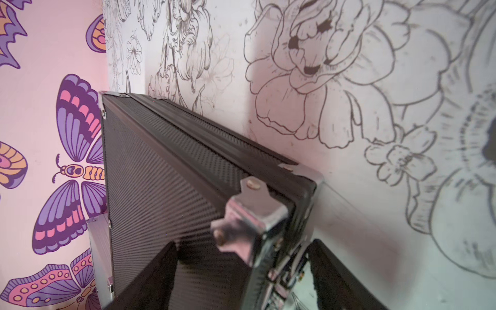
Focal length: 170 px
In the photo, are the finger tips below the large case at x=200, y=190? yes
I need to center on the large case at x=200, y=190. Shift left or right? left
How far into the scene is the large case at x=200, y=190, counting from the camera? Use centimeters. 7.8
